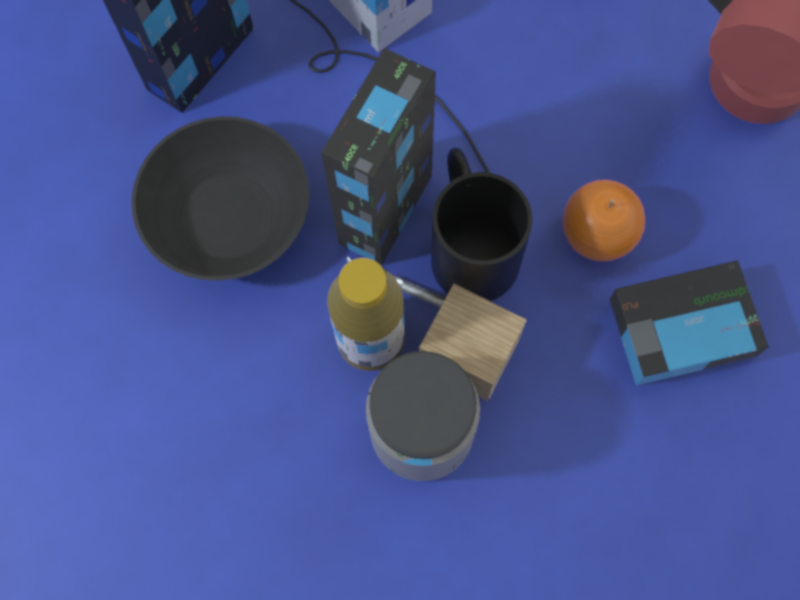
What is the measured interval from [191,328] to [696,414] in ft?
1.26

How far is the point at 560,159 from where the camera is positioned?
0.85 m

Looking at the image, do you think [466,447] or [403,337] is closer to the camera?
[466,447]

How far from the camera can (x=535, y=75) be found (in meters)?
0.87

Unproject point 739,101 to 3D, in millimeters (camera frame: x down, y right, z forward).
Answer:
(-155, 266, 836)

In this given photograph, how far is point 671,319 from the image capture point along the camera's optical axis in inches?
30.74

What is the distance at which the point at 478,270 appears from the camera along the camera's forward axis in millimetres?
742

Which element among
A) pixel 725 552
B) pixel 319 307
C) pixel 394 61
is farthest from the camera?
pixel 319 307

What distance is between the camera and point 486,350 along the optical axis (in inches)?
29.42

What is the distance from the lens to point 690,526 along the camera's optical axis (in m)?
0.76

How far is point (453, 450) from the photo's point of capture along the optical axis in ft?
2.29

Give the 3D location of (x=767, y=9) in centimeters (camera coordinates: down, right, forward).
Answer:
(-15.6, 19.7, 57.3)

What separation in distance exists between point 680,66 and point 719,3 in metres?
0.28

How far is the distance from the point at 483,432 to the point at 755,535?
20.6 cm

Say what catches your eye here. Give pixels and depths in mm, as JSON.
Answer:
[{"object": "mug", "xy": [478, 230], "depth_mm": 829}]

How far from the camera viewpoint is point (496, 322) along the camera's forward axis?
2.471ft

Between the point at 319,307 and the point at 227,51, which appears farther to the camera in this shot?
the point at 227,51

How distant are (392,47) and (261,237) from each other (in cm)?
19.7
